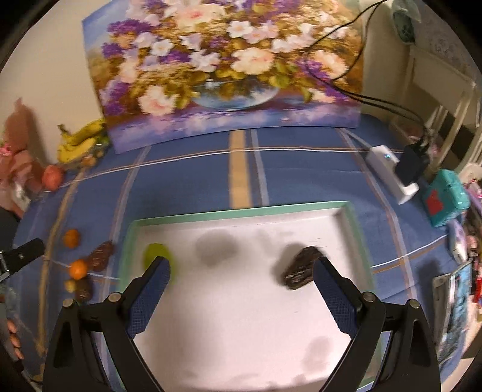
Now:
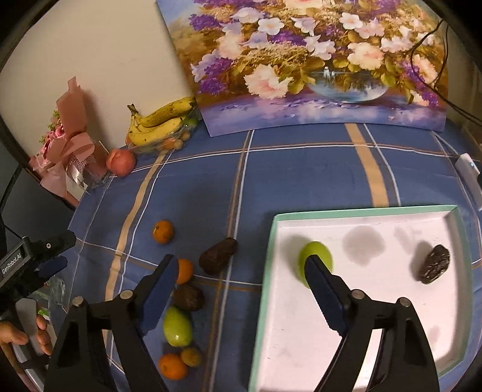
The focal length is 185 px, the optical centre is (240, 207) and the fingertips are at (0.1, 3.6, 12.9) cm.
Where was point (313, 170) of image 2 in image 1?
[183, 179]
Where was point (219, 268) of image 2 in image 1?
[101, 266]
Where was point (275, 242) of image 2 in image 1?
[133, 245]
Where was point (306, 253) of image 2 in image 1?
[153, 255]
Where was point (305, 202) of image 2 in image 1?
[170, 209]
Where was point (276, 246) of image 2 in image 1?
[136, 248]
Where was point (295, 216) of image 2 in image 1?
[150, 222]
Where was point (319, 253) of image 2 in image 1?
[165, 255]
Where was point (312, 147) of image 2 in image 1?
[188, 158]
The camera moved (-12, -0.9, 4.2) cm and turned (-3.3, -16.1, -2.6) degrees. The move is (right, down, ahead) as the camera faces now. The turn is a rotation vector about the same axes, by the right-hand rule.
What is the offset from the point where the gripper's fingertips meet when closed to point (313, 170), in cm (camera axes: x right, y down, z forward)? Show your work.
In image 1: (183, 179)
Lens distortion: too large to triangulate
Depth by eye: about 26.0 cm
Right of the camera: about 11.0 cm
Down from the camera: about -5.5 cm
Offset = (right, down, depth) - fingertips = (11.0, -5.5, 26.0) - (0.1, 3.6, 12.9) = (10.9, -9.1, 13.1) cm
Between the fingers? no
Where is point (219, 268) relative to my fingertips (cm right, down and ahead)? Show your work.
In image 1: (101, 266)
Lens distortion: too large to triangulate
Depth by eye: about 21.6 cm
Right of the camera: about -2.5 cm
Down from the camera: about 7.4 cm
Offset = (right, down, depth) - fingertips = (-2.5, 7.4, 21.6) - (0.1, 3.6, 12.9) = (-2.6, 3.8, 8.7) cm
Between the fingers? no
